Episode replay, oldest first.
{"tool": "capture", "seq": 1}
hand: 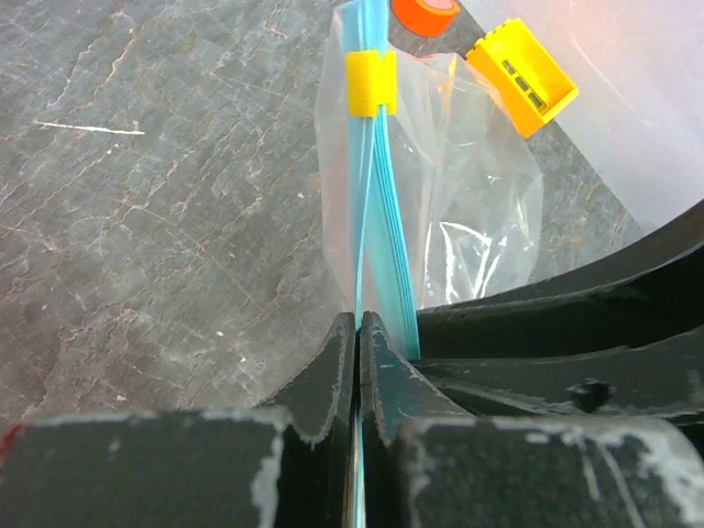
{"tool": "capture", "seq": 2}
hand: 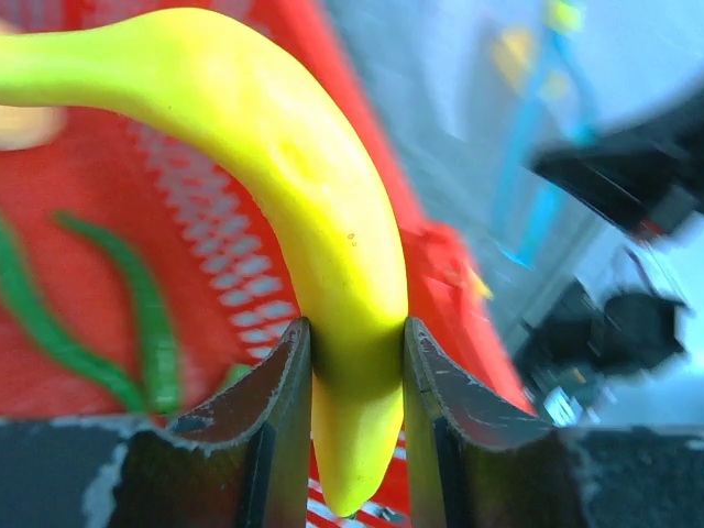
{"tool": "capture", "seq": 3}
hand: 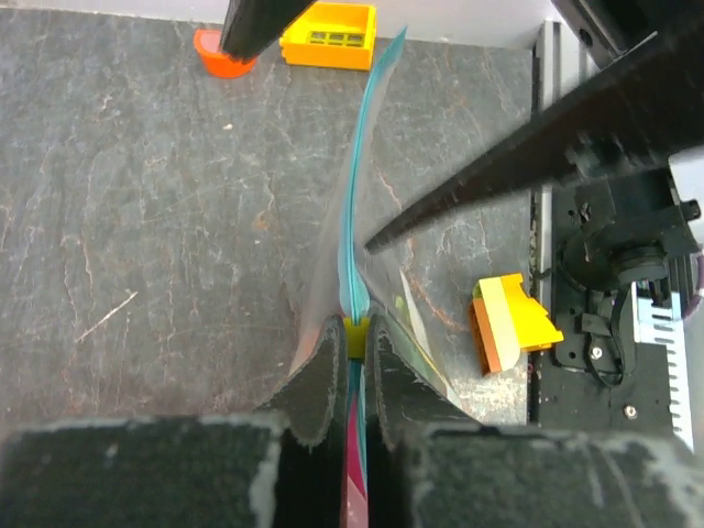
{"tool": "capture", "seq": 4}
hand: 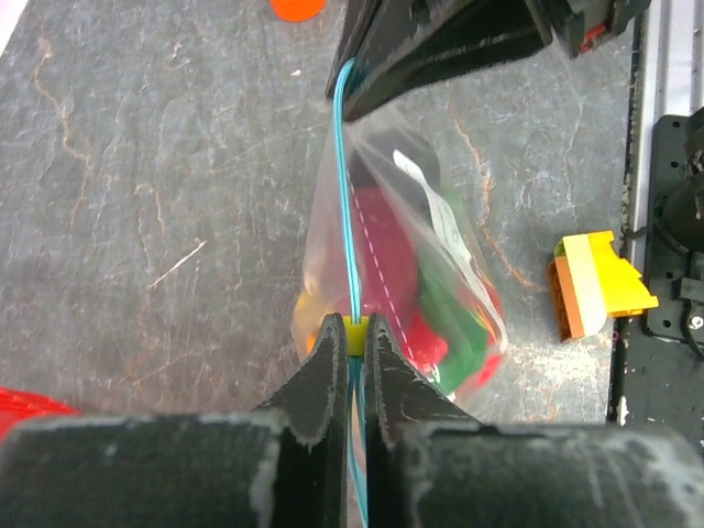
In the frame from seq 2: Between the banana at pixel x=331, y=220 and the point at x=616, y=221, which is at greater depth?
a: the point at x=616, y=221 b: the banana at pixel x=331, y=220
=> a
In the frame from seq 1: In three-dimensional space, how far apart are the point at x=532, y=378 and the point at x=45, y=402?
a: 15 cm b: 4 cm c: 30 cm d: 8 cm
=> c
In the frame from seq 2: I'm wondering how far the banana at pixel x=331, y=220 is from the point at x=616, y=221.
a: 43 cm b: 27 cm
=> b
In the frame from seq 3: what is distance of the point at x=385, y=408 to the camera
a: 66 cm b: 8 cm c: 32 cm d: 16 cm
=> b
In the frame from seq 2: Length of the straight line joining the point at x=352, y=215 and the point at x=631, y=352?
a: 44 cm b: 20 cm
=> a
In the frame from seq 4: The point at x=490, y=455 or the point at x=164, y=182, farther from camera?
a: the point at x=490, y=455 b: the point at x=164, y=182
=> b
